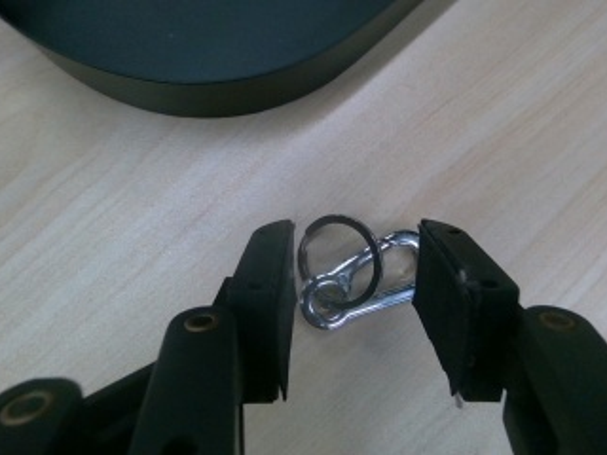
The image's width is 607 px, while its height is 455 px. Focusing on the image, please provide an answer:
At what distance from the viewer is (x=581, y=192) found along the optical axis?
0.148 metres

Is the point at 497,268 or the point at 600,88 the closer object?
the point at 497,268

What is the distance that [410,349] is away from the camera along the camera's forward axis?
0.459ft

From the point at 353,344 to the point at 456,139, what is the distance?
8.1 cm

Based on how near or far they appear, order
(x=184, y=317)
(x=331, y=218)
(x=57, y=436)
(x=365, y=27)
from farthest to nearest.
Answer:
(x=331, y=218) > (x=365, y=27) > (x=184, y=317) > (x=57, y=436)

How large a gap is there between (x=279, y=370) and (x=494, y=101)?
0.413 feet

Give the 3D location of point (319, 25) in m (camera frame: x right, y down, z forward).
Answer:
(0.006, -0.071, 0.145)

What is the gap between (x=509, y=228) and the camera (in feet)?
0.476

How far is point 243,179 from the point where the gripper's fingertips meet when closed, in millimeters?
48

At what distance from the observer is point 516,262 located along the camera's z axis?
0.144m

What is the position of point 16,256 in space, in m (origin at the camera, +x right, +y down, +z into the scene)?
(-0.091, 0.009, 0.132)

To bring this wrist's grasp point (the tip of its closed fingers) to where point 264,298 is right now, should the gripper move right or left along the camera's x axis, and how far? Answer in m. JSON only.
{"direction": "left", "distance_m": 0.020}

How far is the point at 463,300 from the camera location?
0.074m

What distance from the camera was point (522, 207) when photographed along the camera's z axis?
146 millimetres

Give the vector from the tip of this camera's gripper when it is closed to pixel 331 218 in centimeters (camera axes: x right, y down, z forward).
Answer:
(-0.4, -1.0, 2.6)

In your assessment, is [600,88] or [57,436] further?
[600,88]

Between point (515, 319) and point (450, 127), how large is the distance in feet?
0.301

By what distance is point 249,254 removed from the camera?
0.285ft

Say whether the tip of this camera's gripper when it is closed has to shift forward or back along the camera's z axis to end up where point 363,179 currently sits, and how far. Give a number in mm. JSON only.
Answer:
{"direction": "forward", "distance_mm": 29}

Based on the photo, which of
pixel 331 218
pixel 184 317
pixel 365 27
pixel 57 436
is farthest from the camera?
pixel 331 218

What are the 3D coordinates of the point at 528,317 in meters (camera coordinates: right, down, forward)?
(0.038, 0.015, 0.068)

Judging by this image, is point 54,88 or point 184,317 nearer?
point 184,317

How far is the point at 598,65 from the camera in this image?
0.497 ft

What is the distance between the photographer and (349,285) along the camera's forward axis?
0.138 metres

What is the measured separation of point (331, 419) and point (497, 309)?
86 mm

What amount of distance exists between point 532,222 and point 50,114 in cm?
16.9

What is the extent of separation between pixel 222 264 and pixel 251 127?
0.047 m
